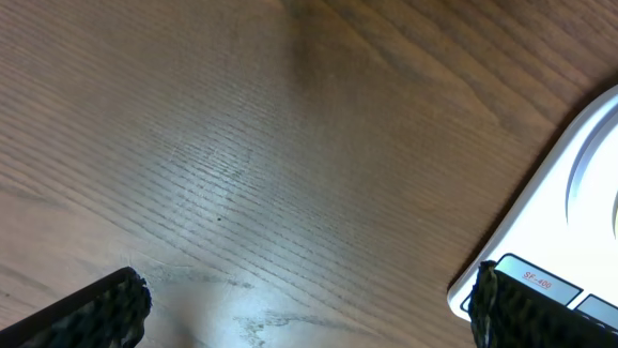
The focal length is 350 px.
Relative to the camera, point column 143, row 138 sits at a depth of 23 cm.
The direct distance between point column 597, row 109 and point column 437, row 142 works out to 10 cm.
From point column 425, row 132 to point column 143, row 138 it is 19 cm.
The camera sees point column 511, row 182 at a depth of 24 cm.
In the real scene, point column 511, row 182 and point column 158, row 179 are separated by 24 cm, point to point.
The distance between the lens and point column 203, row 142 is 23 cm.
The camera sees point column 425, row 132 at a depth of 23 cm.
